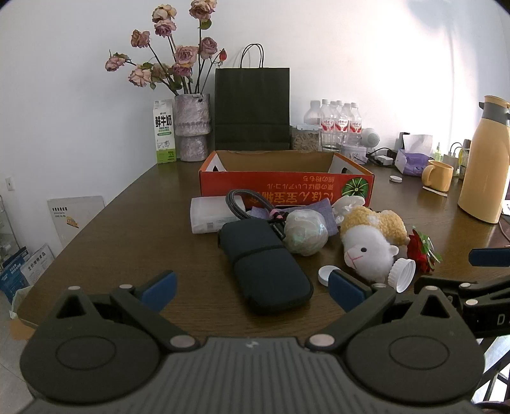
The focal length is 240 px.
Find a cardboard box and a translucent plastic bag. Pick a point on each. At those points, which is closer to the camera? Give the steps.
Cardboard box: at (287, 177), depth ≈ 41.1 cm
Translucent plastic bag: at (305, 230), depth ≈ 28.8 cm
Comparison: 28.8 < 41.1
Answer: translucent plastic bag
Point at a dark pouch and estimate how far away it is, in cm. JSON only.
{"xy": [273, 285], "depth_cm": 23.4}
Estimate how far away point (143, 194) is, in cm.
54.0
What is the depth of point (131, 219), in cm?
42.1
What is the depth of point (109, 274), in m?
0.273
